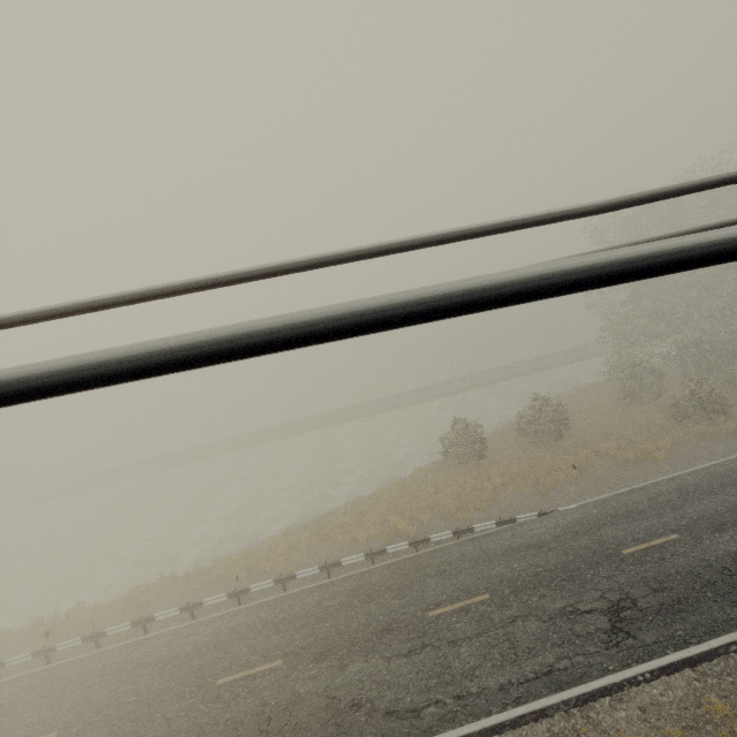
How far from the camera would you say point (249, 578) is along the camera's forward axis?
17953mm

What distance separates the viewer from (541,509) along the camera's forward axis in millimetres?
17594

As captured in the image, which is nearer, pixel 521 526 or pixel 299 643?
pixel 299 643

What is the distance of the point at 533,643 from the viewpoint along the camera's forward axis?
10.9m

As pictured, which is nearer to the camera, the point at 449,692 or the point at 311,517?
the point at 449,692

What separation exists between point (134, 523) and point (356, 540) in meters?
22.7

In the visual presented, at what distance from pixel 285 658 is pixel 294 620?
5.48 ft

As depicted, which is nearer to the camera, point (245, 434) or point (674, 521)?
point (674, 521)

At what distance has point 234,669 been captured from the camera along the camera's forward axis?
12.6 m

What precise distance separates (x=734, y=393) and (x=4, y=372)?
34.6 meters

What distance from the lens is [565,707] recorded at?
924cm

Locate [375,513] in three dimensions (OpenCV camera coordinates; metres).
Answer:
(0.42, 8.11, 20.67)

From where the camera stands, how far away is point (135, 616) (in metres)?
17.2

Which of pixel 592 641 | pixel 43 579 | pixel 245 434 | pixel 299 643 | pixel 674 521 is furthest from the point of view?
pixel 245 434

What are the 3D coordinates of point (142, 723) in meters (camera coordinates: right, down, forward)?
(-7.04, 11.05, 11.46)

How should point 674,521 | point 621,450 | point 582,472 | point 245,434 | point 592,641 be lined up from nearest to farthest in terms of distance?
point 592,641 < point 674,521 < point 582,472 < point 621,450 < point 245,434

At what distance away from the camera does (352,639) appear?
41.3 feet
